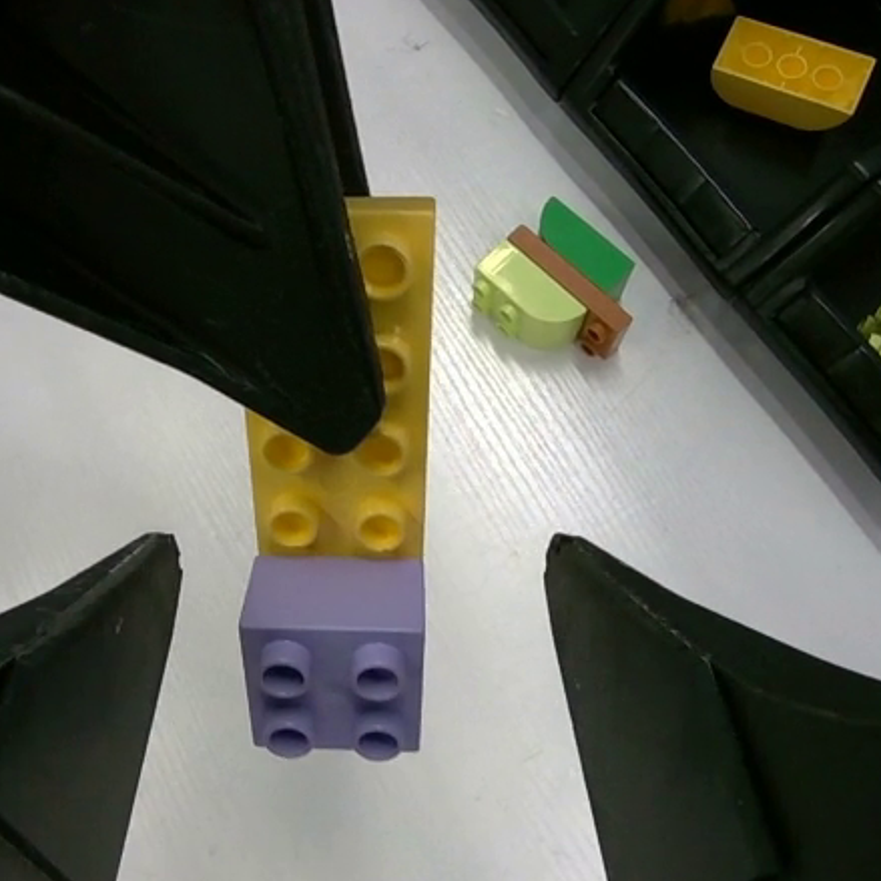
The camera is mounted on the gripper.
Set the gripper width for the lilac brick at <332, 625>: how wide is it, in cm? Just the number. 3.0
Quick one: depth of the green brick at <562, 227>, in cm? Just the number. 33.6
